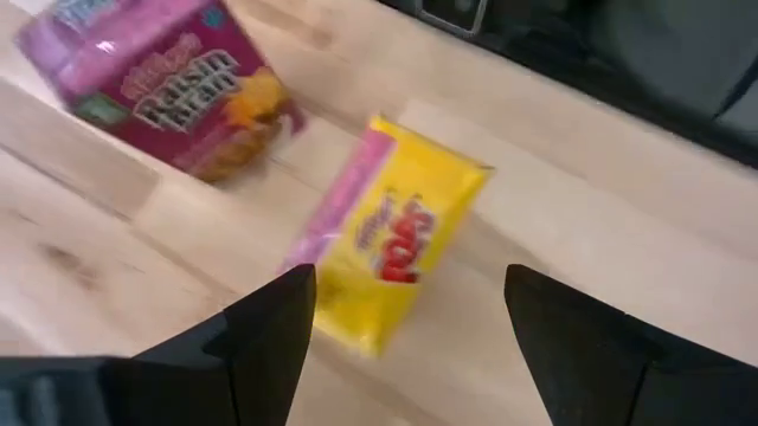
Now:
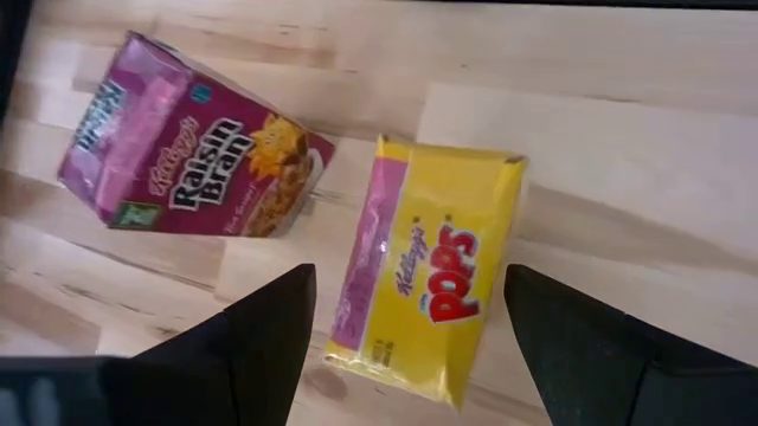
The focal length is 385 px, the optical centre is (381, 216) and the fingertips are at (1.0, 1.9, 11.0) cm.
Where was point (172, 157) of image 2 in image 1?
[158, 66]
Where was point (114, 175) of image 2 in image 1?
[93, 59]
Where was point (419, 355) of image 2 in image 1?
[358, 306]
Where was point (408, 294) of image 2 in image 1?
[363, 249]
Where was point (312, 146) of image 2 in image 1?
[287, 112]
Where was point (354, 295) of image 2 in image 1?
[314, 241]
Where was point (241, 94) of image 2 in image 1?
[246, 35]
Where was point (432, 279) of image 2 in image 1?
[388, 242]
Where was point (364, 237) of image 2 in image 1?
[339, 190]
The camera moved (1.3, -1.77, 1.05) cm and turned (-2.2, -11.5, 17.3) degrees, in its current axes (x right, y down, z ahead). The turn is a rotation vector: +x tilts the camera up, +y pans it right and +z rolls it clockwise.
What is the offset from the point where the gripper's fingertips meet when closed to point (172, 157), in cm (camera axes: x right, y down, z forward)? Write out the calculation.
In image 1: (158, 66)
Lens distortion: small
Corrected for the turn = (158, 66) rotated by (2.2, 11.5, -17.3) degrees = (216, 121)
Parallax in x = 216 - 172 = 44 px
Pixels from centre = 216 - 381 = -165 px
Depth = (focal length × move right - pixels from centre × move ahead) / parallax = (385 × 1.3 - (-165) × 1.05) / 44 = (500.5 - (-173.25)) / 44 = 673.75 / 44 = 15.3 cm
Right of the camera = (x - centre x) × depth / focal length = (172 - 381) × 15.3 / 385 = -8.3 cm
Down from the camera = (y - centre y) × depth / focal length = (157 - 216) × 15.3 / 385 = -2.3 cm
Offset = (right, down, depth) - fingertips = (-8.3, -2.3, 15.3) - (1.0, 1.9, 11.0) = (-9.3, -4.2, 4.3) cm
If I closed now, would that point be between the fingertips? no
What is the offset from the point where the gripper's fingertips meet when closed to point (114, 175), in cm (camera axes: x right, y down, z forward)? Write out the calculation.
In image 1: (93, 59)
Lens distortion: small
Corrected for the turn = (93, 59) rotated by (2.2, 11.5, -17.3) degrees = (166, 135)
Parallax in x = 166 - 114 = 52 px
Pixels from centre = 166 - 381 = -215 px
Depth = (focal length × move right - pixels from centre × move ahead) / parallax = (385 × 1.3 - (-215) × 1.05) / 52 = (500.5 - (-225.75)) / 52 = 726.25 / 52 = 14.0 cm
Right of the camera = (x - centre x) × depth / focal length = (114 - 381) × 14.0 / 385 = -9.7 cm
Down from the camera = (y - centre y) × depth / focal length = (175 - 216) × 14.0 / 385 = -1.5 cm
Offset = (right, down, depth) - fingertips = (-9.7, -1.5, 14.0) - (1.0, 1.9, 11.0) = (-10.7, -3.4, 3.0) cm
If I closed now, would that point be between the fingertips? no
